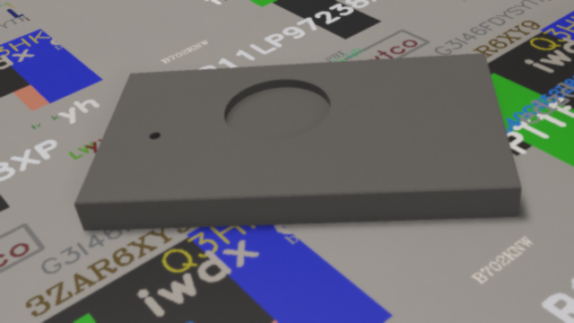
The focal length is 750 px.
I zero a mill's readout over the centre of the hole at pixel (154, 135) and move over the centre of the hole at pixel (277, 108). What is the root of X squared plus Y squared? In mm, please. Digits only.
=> 44
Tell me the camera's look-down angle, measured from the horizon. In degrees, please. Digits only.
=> 38
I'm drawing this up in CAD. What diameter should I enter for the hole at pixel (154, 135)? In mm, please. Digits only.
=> 4
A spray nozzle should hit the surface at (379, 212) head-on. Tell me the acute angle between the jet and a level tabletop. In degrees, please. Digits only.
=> 0
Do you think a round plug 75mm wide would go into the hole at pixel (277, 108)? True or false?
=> false
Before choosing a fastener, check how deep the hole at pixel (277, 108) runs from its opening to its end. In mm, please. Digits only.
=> 4
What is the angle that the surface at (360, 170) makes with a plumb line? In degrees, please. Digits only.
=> 90
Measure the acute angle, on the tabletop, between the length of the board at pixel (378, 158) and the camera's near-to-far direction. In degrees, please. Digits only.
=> 81
